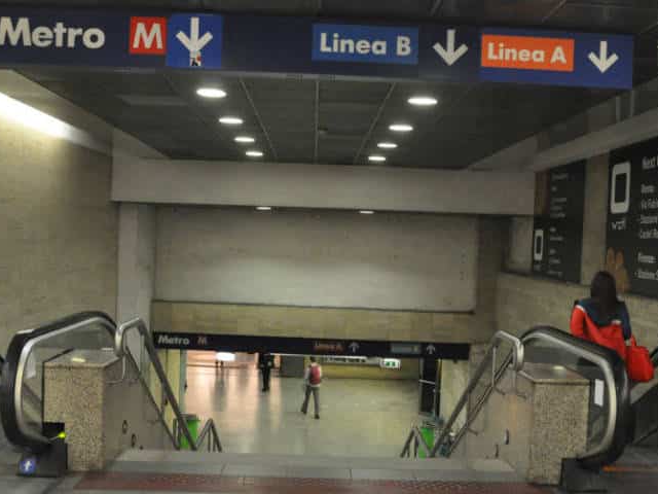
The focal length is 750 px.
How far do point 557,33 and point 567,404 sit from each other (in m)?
2.41

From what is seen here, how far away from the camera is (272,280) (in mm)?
14973

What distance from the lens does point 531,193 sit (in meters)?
12.9

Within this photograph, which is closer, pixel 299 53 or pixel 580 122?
pixel 299 53

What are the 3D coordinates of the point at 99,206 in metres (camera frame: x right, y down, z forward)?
(-3.72, -0.66, 12.25)

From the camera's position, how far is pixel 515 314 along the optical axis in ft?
43.4

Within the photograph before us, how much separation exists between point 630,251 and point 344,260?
22.4 ft

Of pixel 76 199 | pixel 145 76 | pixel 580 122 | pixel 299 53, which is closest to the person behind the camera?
pixel 299 53

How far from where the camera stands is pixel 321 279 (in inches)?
589

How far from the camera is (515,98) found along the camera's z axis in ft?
21.5

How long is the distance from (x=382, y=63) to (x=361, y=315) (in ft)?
33.3

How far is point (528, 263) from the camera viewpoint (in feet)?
44.0

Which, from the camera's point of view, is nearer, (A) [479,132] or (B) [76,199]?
(A) [479,132]

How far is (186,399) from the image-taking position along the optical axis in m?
18.3

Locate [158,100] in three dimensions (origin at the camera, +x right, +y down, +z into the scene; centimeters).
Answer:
(-166, -143, 735)

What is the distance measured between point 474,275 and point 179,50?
35.7 ft

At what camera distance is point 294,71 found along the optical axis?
4.91 metres

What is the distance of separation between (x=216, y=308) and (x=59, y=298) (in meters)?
4.54

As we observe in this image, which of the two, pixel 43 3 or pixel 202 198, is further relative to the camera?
pixel 202 198

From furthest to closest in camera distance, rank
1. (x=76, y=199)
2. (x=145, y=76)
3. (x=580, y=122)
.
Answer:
(x=76, y=199) > (x=580, y=122) > (x=145, y=76)

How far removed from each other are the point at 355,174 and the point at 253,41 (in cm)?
787

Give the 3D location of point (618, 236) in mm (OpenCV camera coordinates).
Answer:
(3692, -138, 9442)

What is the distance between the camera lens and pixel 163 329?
1473 cm
